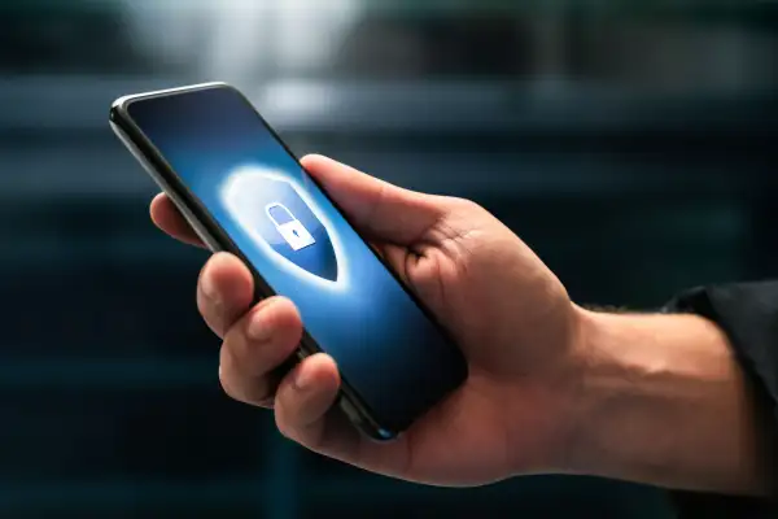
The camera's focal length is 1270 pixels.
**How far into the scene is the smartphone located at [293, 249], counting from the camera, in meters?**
The estimated depth of the smartphone located at [293, 249] from the camera is 0.424 m.

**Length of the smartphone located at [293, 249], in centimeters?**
In the real world, the longest dimension of the smartphone located at [293, 249] is about 14.0 cm.

